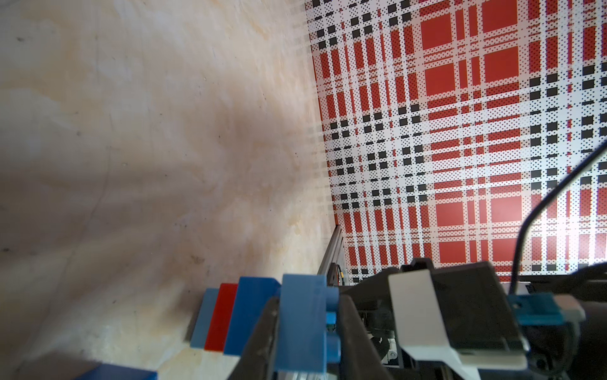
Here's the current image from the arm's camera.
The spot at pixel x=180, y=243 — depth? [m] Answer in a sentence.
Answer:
Relative to the camera, the spot at pixel x=180, y=243 sits at a depth of 0.135 m.
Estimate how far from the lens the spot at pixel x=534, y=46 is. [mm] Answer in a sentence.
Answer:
The depth of the spot at pixel x=534, y=46 is 522 mm.
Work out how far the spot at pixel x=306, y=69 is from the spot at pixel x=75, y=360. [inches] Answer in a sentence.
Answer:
The Euclidean distance from the spot at pixel x=306, y=69 to the spot at pixel x=75, y=360 measures 21.8 in.
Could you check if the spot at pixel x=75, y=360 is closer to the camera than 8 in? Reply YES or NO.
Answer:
YES
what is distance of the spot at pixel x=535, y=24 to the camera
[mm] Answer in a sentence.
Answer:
Along the camera's viewing axis, the spot at pixel x=535, y=24 is 515 mm out.
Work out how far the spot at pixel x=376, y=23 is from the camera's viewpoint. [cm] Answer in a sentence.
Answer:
Measured from the camera, the spot at pixel x=376, y=23 is 60.1 cm away.
